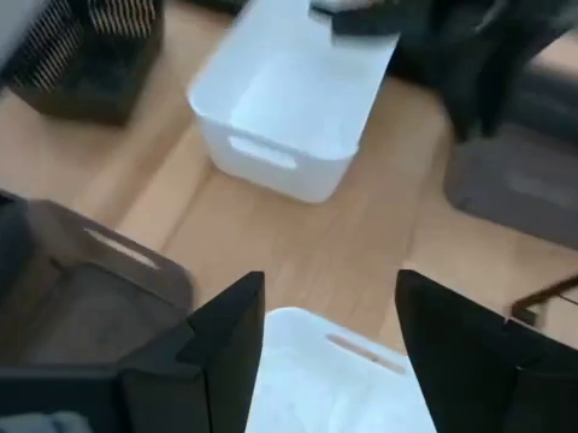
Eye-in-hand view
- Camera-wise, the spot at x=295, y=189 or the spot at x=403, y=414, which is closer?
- The spot at x=403, y=414.
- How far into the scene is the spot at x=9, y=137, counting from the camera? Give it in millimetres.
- 351 millimeters.
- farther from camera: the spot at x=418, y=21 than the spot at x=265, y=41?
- No.
